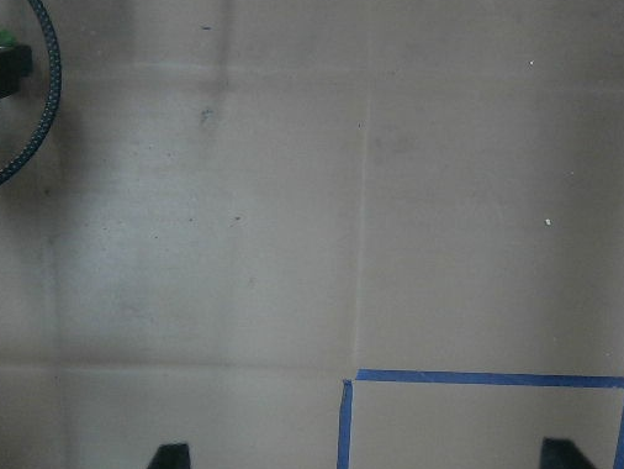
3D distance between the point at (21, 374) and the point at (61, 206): 15.1 centimetres
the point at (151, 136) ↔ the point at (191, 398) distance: 21.9 centimetres
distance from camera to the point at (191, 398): 48.5 centimetres
